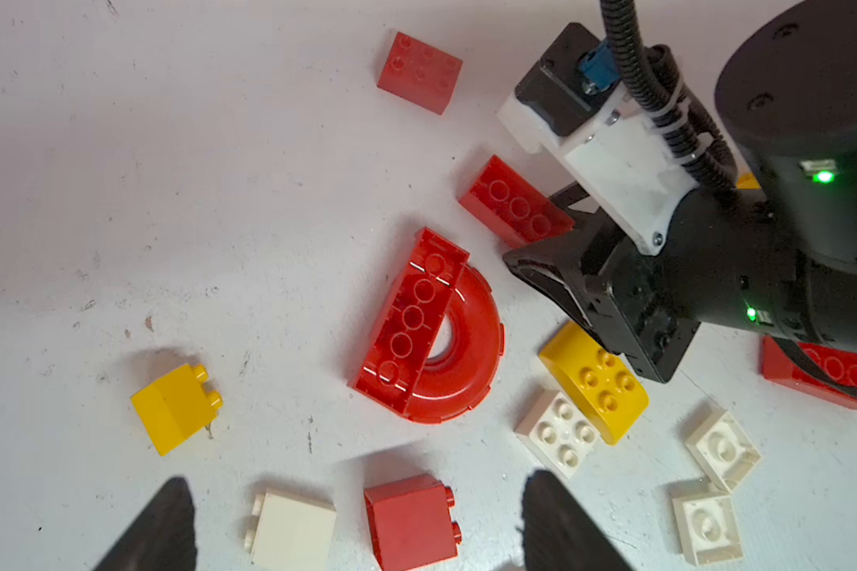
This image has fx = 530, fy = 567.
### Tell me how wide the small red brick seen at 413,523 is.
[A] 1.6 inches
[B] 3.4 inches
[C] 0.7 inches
[A] 1.6 inches

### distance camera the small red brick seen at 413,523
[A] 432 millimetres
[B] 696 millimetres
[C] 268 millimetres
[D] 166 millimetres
[C] 268 millimetres

